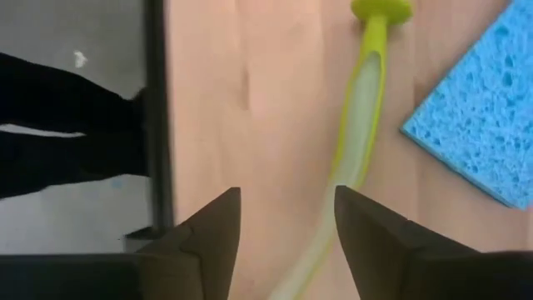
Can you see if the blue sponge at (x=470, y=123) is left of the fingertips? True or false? False.
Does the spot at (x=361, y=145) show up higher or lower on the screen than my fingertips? Higher.
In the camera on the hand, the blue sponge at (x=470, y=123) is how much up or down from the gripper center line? Up by 0.025 meters.
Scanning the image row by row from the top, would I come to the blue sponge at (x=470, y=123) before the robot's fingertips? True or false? True.
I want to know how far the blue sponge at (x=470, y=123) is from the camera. 0.122 meters.
